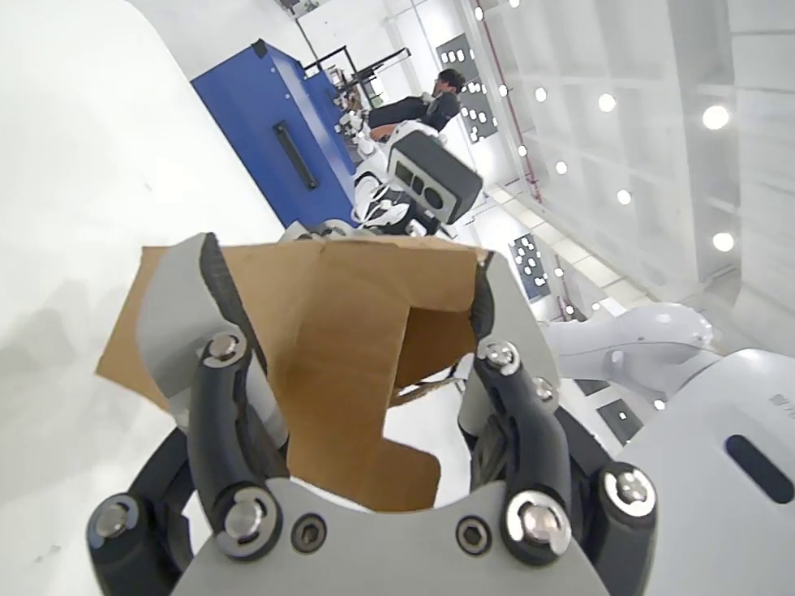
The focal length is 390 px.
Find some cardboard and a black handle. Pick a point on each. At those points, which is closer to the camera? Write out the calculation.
Cardboard: at (350, 321), depth ≈ 12.2 cm
Black handle: at (282, 134), depth ≈ 71.5 cm
Depths: 12.2 < 71.5
Answer: cardboard
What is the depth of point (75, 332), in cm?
24.3
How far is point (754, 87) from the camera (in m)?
3.031
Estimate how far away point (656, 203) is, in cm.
478.5
